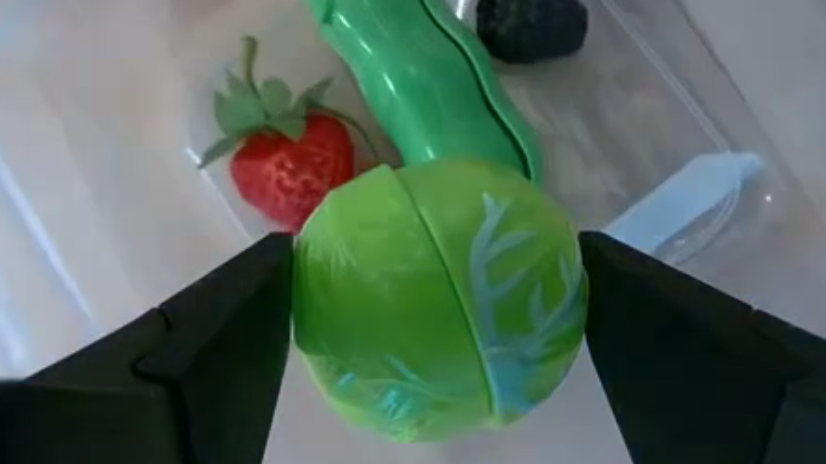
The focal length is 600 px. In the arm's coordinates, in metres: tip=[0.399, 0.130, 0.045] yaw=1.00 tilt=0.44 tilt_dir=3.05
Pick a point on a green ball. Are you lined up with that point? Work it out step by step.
Green ball: at (440, 297)
Spot straight below the gripper: (448, 264)
Error right in the picture ≈ 0.002 m
Error up in the picture ≈ -0.003 m
Picture right, in the arm's axes = (cos(yaw), sin(yaw)) = (cos(1.00), sin(1.00)) = (0.540, 0.841)
Picture up, in the arm's axes = (-sin(yaw), cos(yaw)) = (-0.841, 0.540)
Move = error right × picture right + error up × picture up = 0.002 × (0.540, 0.841) + (-0.003) × (-0.841, 0.540) = (0.004, 0.000) m
Target = tip + move = (0.399, 0.130) + (0.004, 0.000) = (0.403, 0.130) m
Distance to move = √(0.004² + 0.000²) = 0.004 m
Lined up (within 0.02 m)? 0.004 < 0.02, so yes
